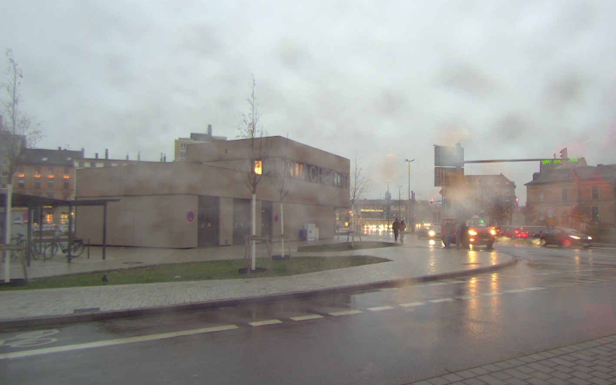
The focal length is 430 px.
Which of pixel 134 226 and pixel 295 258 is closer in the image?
pixel 295 258

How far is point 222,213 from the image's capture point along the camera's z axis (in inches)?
1035

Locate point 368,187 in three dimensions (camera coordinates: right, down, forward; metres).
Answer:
(3.75, -0.26, 26.08)

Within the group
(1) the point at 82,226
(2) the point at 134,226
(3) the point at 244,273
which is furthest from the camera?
(1) the point at 82,226

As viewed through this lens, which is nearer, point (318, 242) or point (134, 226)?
point (134, 226)

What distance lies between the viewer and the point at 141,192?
25.2 meters

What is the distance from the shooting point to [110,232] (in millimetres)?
26140

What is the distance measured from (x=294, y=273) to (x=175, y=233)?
13958 millimetres

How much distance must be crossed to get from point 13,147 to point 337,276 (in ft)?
29.4

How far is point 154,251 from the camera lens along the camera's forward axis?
2040cm

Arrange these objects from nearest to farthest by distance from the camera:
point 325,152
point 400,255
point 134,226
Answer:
1. point 400,255
2. point 134,226
3. point 325,152

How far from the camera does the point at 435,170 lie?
25.6m

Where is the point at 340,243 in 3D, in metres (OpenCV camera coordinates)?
(2.05, 3.14, 26.85)

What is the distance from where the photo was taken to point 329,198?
1536 inches

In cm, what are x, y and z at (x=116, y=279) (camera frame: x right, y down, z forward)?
(-498, 220, 1158)

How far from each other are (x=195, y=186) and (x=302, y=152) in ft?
40.2

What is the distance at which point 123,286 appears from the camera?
9.84 meters

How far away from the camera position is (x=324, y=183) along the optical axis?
38211 millimetres

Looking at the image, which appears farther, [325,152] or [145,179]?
[325,152]

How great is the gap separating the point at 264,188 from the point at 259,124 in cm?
1642

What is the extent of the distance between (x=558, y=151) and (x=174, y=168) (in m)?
24.1

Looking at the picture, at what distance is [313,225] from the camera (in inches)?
1382

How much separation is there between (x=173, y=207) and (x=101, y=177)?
6.17 meters
